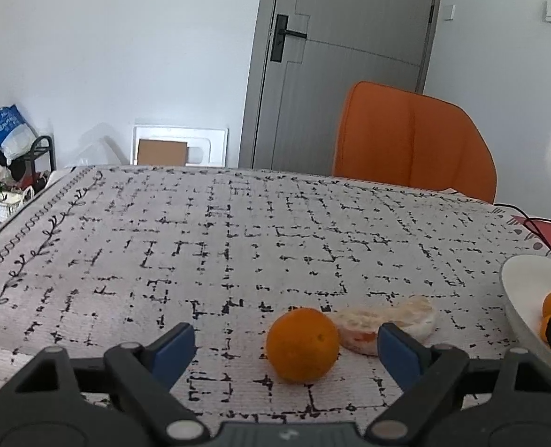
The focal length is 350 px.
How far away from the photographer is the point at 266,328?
0.216m

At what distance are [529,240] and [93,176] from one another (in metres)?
0.609

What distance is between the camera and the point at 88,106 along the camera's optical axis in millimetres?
1472

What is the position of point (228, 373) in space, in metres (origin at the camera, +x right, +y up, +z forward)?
(-0.027, -0.083, 0.180)

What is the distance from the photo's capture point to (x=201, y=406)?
15.8 cm

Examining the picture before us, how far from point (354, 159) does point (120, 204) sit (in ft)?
1.548

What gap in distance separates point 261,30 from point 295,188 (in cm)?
128.3

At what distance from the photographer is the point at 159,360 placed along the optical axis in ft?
0.336

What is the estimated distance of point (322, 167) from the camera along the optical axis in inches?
68.80

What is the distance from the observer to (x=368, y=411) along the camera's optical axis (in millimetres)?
166

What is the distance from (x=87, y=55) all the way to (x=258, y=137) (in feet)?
3.155

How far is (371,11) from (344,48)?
243 mm

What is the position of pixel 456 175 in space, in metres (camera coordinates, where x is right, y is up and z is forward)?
(0.453, 0.125, 0.787)

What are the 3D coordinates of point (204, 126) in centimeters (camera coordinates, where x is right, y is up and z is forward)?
(-33.7, 46.3, 159.8)

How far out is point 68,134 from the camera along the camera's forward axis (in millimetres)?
1512

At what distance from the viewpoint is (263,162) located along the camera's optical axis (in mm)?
1704

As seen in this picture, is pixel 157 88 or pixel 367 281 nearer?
pixel 367 281

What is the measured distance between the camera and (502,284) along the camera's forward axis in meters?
0.229

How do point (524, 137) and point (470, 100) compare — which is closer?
point (524, 137)

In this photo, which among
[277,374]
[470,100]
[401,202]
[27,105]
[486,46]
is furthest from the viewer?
[27,105]

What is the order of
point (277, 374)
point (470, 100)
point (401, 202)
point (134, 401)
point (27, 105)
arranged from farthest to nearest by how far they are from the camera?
point (27, 105), point (470, 100), point (401, 202), point (277, 374), point (134, 401)

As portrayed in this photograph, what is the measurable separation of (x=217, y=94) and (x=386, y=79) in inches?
32.52

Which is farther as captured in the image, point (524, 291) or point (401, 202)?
point (401, 202)
